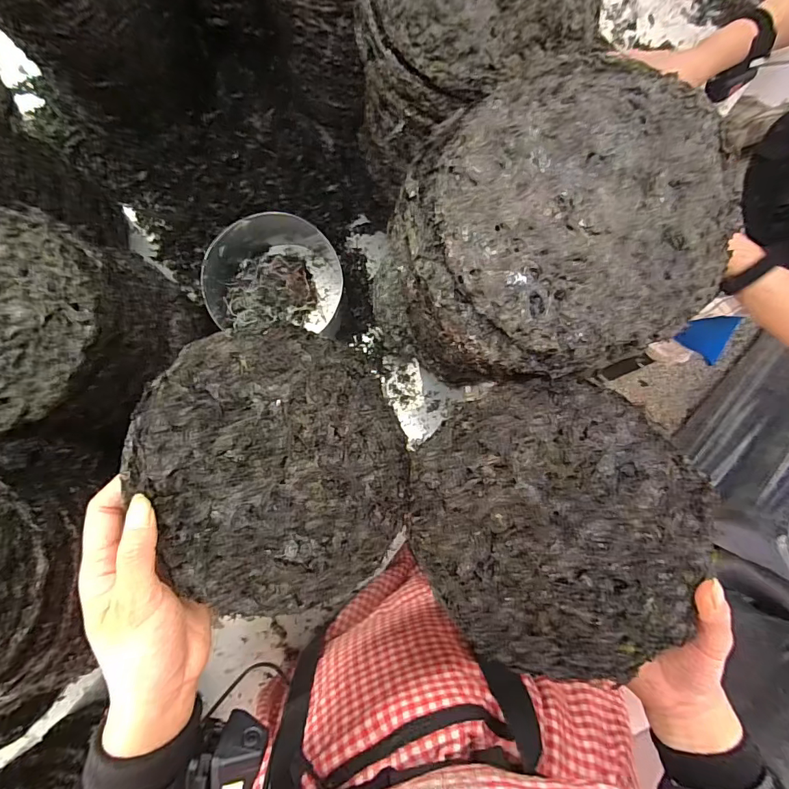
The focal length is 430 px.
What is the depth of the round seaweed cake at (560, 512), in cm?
30.2
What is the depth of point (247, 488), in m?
0.301
